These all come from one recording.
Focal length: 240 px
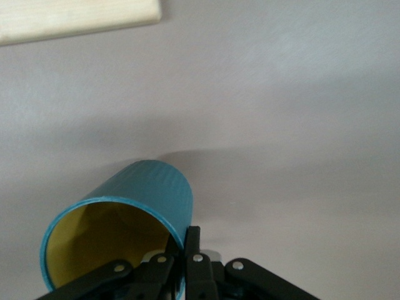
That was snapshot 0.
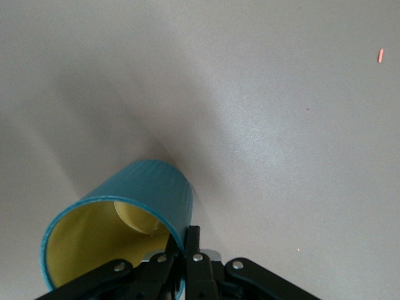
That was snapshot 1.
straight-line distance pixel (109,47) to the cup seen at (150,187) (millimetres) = 135
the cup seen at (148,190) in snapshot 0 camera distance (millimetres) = 142
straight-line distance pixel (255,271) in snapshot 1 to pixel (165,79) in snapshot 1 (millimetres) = 166
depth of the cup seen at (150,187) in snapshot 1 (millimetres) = 149
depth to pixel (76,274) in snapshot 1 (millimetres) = 149
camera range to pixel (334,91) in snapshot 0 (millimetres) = 234
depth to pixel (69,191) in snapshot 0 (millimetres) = 257
